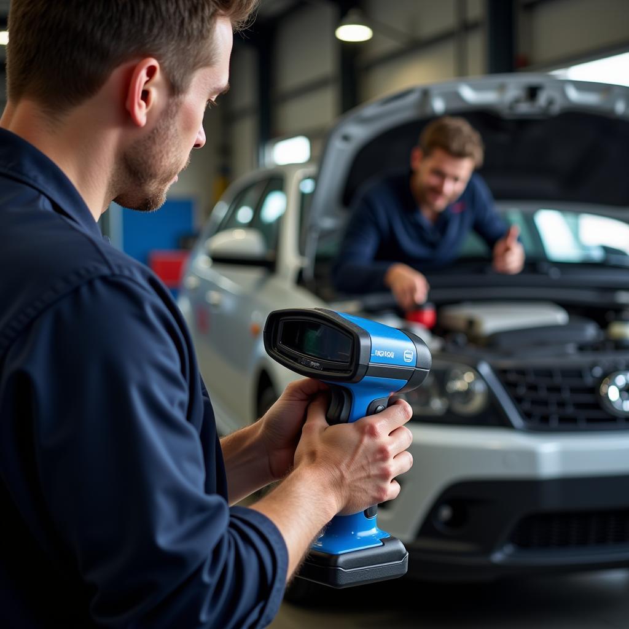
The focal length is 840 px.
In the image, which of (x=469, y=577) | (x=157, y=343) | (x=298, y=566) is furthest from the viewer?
(x=469, y=577)

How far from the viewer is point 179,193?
59.7 feet

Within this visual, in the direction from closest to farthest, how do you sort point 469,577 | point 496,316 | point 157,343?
point 157,343, point 469,577, point 496,316

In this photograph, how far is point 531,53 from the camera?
9.16 meters

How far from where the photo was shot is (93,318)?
0.73 m

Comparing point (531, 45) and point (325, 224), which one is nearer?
point (325, 224)

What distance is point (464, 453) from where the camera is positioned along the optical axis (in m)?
2.24

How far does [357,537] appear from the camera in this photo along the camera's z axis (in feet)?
3.54

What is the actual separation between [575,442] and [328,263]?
1.39 meters

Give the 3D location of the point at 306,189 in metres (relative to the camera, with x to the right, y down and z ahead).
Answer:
(-0.03, -0.55, 3.68)

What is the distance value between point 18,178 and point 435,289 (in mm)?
2252

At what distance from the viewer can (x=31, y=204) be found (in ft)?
2.69

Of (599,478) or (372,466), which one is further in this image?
(599,478)

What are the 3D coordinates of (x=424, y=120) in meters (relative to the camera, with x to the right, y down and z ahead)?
(0.42, -0.74, 3.21)

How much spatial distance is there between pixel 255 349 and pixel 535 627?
1.41 m

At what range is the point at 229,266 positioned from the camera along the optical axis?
3.52 meters

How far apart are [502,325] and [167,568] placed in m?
2.36

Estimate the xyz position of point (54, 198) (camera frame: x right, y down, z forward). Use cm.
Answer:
(-26, -12, 84)

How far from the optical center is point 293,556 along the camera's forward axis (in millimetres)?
878

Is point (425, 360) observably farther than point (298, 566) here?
Yes

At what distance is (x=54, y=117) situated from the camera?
873 mm

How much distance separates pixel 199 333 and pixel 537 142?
74.4 inches

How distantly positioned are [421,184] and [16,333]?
2.54 m
